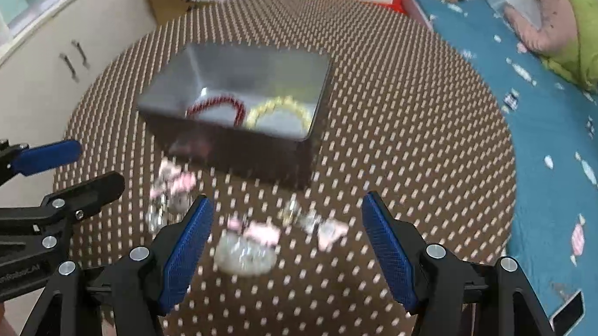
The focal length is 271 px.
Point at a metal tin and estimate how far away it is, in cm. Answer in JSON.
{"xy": [228, 144], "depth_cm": 18.9}
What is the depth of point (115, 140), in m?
0.260
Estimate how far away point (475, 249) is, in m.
0.162
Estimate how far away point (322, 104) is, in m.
0.196
